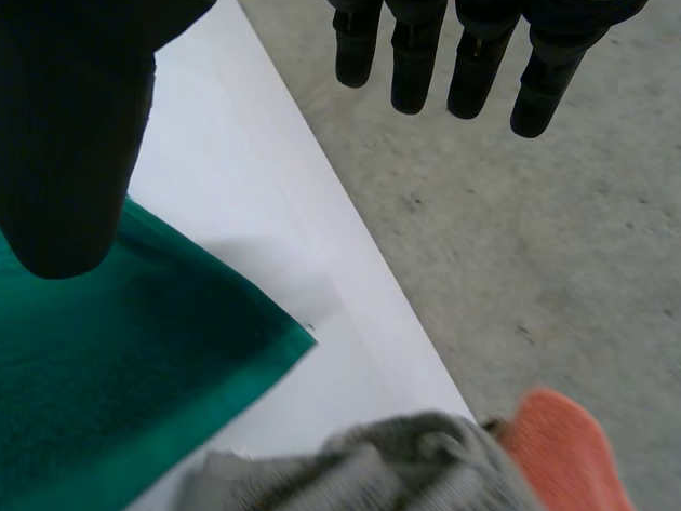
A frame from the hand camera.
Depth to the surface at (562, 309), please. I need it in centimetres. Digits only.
49.4
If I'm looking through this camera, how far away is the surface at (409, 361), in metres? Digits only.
0.538
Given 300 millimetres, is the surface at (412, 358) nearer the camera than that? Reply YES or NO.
NO
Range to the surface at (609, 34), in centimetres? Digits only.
44.5
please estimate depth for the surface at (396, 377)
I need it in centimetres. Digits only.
51.3
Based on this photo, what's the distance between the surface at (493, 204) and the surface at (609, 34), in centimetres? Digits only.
21.1
